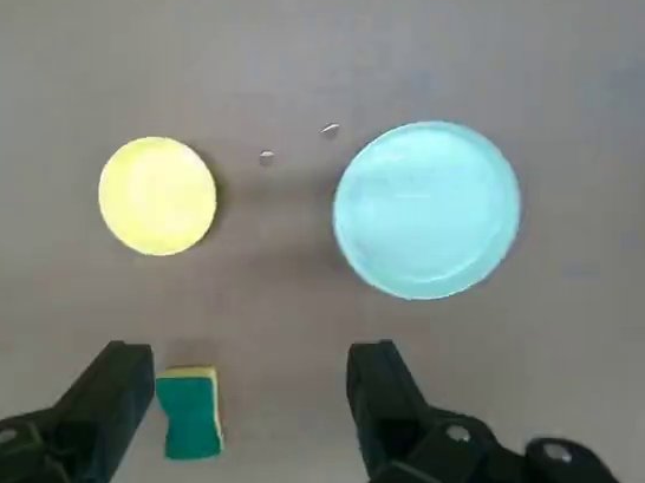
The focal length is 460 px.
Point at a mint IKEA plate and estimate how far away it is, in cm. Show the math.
Location: (427, 209)
Edge pixels: (332, 210), (520, 210)
Size in pixels = 520 − 332 = 188 px
True size ≈ 18.7 cm
Depth = focal length × true size ÷ size in pixels = 460 × 18.7 ÷ 188 = 45.8 cm
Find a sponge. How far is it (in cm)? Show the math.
Location: (191, 411)
Edge pixels: (185, 367), (194, 459)
Size in pixels = √((194 − 185)² + (459 − 367)²) = 92 px
True size ≈ 10.9 cm
Depth = focal length × true size ÷ size in pixels = 460 × 10.9 ÷ 92 = 54.5 cm
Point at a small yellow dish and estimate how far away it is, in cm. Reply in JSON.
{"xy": [157, 195], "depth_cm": 49.2}
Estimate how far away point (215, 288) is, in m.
0.52
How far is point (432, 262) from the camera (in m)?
0.48
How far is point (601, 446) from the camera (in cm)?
51.5
